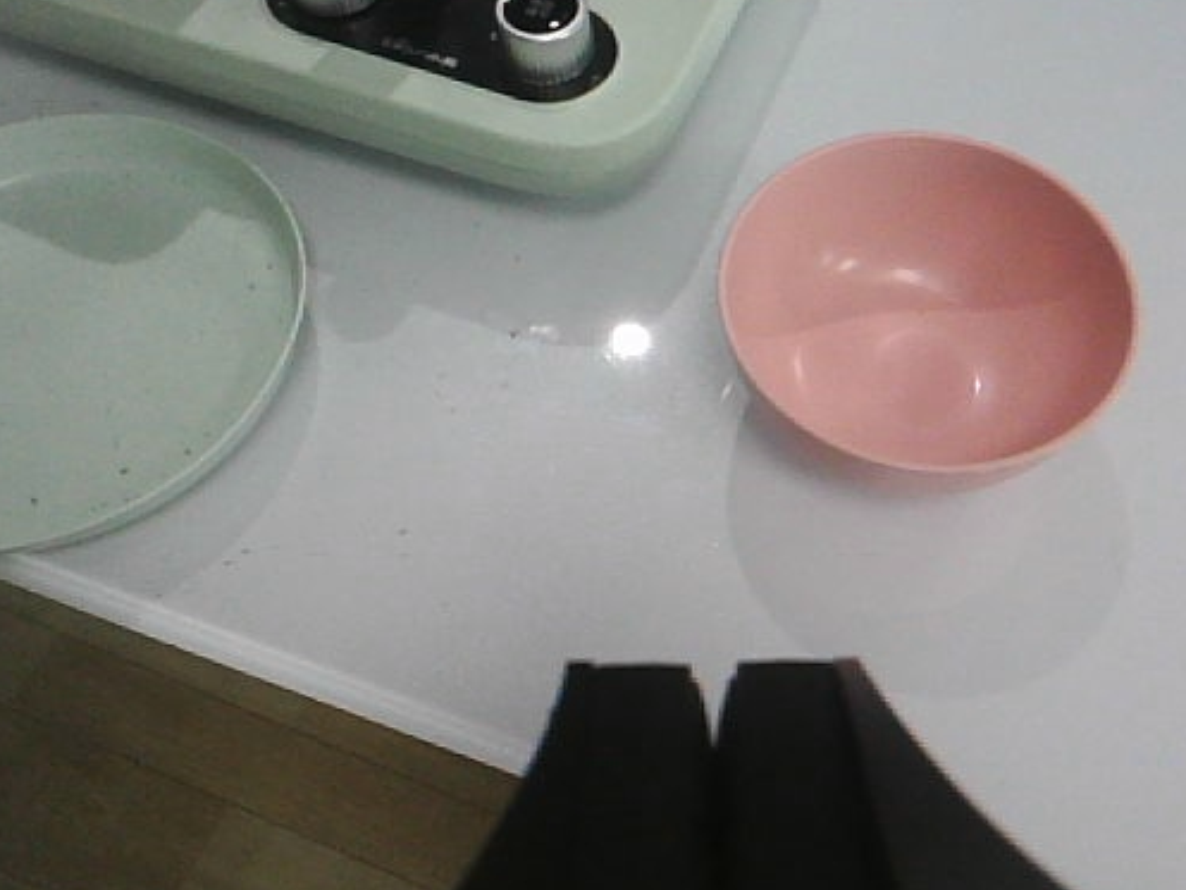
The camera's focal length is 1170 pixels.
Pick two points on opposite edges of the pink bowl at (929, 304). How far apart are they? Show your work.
Actual span ≈ 13.2 cm
Opposite edges: (725, 257), (1133, 348)
Span in the image = sqrt((1133 - 725)^2 + (348 - 257)^2) = 418 px
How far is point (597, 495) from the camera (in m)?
0.407
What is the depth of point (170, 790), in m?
1.123
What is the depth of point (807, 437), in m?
0.360
